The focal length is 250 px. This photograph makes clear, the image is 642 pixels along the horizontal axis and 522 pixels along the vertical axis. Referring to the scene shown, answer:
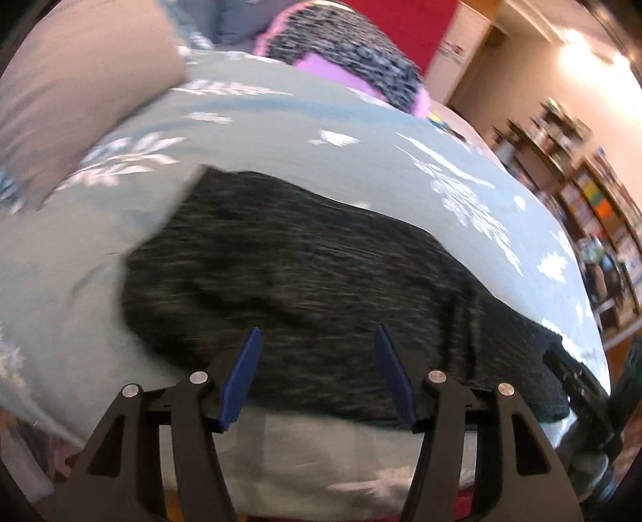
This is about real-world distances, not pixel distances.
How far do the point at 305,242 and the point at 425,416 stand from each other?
19.5 centimetres

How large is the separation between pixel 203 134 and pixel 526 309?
62.5cm

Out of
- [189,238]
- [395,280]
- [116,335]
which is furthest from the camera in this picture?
[395,280]

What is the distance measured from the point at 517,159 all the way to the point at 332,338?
13.088 feet

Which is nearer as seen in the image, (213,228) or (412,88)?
(213,228)

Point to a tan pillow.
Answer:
(80, 80)

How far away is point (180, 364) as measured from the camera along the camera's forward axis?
144 millimetres

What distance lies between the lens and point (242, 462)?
0.119 meters

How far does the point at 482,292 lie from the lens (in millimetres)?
251

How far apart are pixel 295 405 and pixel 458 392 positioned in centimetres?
11.7

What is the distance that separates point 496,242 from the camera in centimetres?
41.3

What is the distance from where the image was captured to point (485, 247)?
1.260 ft

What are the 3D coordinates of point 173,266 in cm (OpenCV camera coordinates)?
(-11.5, 0.1, 17.2)

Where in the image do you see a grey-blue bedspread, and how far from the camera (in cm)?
(321, 161), 34.7 cm

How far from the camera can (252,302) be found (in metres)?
0.182

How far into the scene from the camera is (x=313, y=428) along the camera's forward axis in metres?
0.148

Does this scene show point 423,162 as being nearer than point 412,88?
Yes

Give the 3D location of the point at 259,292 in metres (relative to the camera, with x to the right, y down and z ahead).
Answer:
(-0.046, 0.021, 0.189)

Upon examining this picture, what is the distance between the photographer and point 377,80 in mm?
765
